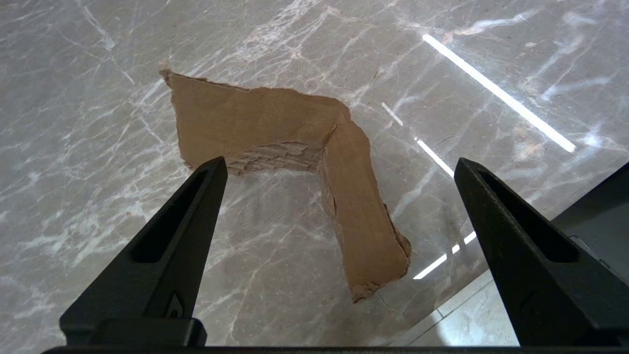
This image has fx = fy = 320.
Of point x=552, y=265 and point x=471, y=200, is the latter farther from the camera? yes
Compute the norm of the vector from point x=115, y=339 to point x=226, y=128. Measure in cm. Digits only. 10.5
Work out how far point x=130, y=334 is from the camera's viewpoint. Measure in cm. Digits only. 6.1
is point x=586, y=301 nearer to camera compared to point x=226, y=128 yes
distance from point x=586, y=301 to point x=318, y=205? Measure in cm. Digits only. 14.0
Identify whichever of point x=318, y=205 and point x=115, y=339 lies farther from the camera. point x=318, y=205
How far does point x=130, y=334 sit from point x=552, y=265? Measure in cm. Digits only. 9.5
